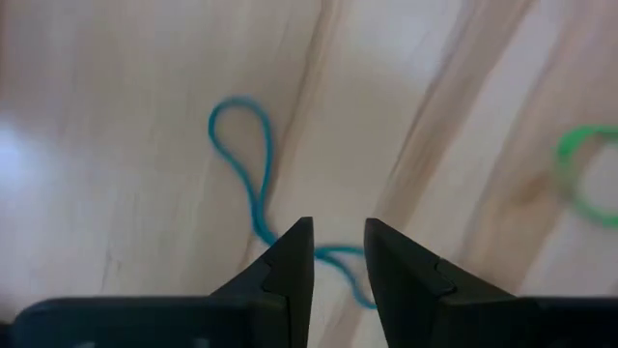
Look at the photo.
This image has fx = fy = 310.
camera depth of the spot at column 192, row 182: 6.3in
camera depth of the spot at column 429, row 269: 2.7in
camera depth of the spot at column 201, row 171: 6.2in
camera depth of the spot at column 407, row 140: 5.8in
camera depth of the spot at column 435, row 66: 5.4in
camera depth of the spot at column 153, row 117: 6.0in
